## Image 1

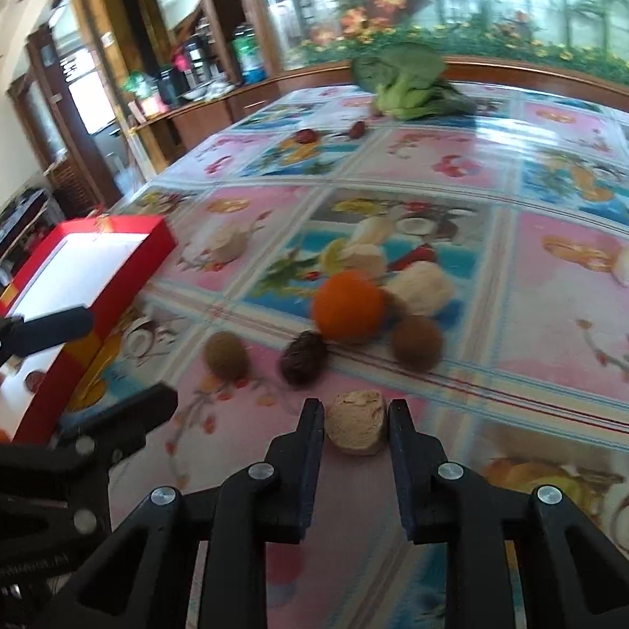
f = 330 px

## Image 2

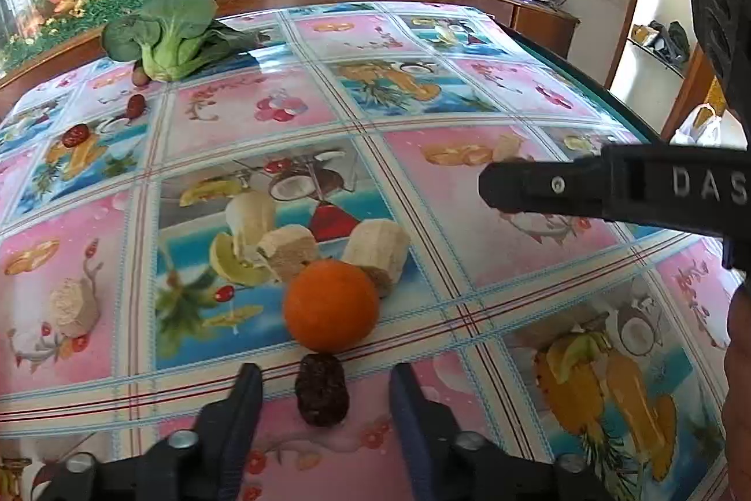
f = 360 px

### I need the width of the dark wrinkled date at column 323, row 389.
Looks like 0.018 meters.

